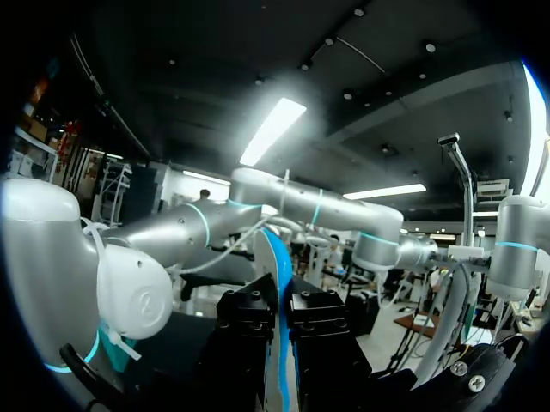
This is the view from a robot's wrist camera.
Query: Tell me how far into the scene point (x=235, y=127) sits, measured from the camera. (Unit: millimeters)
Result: About 3050mm
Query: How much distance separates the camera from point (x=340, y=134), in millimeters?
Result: About 2373mm
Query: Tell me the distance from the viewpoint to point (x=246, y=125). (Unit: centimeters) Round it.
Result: About 296cm
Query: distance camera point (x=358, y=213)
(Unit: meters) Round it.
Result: About 0.44m
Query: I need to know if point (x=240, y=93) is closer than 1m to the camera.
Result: No
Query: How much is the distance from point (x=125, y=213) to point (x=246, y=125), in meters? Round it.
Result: About 2.45m
